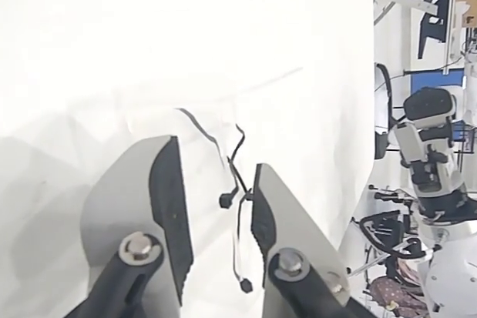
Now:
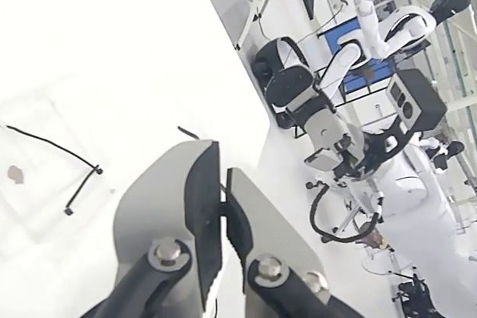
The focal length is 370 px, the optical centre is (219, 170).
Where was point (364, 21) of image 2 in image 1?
[471, 81]
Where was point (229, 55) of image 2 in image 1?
[369, 77]
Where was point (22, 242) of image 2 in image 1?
hidden
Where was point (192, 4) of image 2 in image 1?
[361, 7]
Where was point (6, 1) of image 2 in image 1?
out of view
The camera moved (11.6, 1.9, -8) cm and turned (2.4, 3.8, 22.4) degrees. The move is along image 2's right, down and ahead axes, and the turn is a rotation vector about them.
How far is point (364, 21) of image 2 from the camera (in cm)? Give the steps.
Same point in image 1: (471, 81)
Lens distortion: too large to triangulate
Depth by eye ≈ 224.1 cm
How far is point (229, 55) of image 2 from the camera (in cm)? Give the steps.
Same point in image 1: (369, 77)
Lens distortion: small
Corrected for the turn = (369, 77) rotated by (-2.4, -3.8, -22.4) degrees = (298, 51)
Parallax in x = 298 - 229 = 69 px
Pixels from centre = 298 - 219 = 79 px
Depth = (focal length * move right - pixels from centre * move ahead) / parallax = (370 * 11.6 - 79 * (-8)) / 69 = (4292 - (-632)) / 69 = 4924 / 69 = 71.4 cm
